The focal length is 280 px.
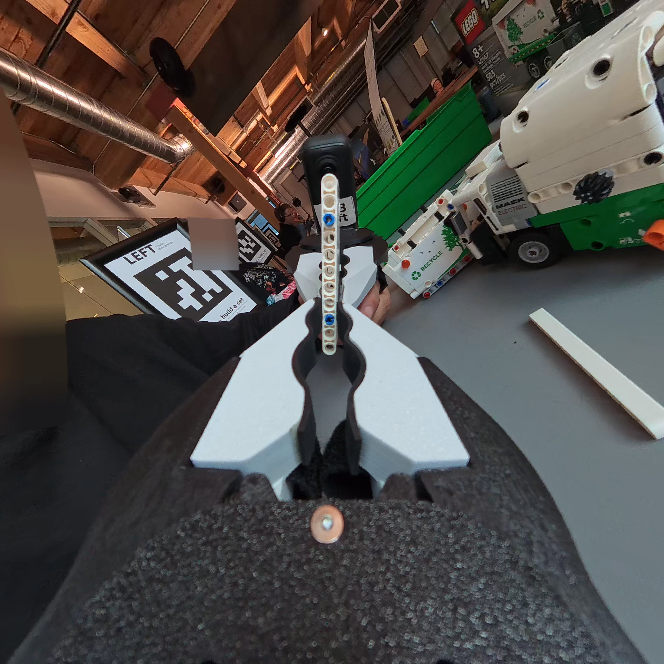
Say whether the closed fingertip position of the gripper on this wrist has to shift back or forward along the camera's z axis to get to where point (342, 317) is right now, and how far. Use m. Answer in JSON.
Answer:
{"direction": "back", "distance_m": 0.029}

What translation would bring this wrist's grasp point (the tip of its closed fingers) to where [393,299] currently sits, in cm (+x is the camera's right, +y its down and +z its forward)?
(7.7, -2.6, 19.5)

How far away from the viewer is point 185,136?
341.5cm

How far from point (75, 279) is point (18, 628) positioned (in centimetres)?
360.2

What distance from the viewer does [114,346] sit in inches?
13.77

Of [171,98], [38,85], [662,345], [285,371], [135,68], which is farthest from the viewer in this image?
[171,98]

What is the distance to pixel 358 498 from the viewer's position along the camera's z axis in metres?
0.171

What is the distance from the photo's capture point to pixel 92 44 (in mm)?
2426

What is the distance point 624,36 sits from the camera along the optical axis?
10.4 cm

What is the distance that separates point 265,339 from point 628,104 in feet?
0.540

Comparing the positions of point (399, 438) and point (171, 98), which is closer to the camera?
point (399, 438)

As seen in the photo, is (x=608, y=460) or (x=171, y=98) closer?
(x=608, y=460)

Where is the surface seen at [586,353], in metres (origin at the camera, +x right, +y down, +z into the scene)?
(0.117, 0.010, 0.128)

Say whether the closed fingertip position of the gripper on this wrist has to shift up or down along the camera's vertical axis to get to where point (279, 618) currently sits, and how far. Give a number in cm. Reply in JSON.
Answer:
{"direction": "down", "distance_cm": 5.6}

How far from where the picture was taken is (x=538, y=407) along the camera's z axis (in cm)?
13.3

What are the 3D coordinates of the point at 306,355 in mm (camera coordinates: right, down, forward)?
(-9, 9, 102)

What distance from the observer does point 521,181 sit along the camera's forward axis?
162mm

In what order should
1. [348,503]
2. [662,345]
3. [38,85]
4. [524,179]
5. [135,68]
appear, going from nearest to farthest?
[348,503] < [662,345] < [524,179] < [38,85] < [135,68]

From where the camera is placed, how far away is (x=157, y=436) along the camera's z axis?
69mm

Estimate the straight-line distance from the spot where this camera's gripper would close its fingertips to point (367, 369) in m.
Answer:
0.069

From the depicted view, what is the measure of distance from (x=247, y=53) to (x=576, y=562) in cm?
463.9

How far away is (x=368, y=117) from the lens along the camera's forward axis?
3.997 metres

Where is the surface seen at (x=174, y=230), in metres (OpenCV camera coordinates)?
(-0.382, -0.246, 0.677)

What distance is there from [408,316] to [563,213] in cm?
15.2

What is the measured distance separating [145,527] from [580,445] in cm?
14.8

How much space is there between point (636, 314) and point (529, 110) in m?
0.110

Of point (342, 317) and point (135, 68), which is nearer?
point (342, 317)
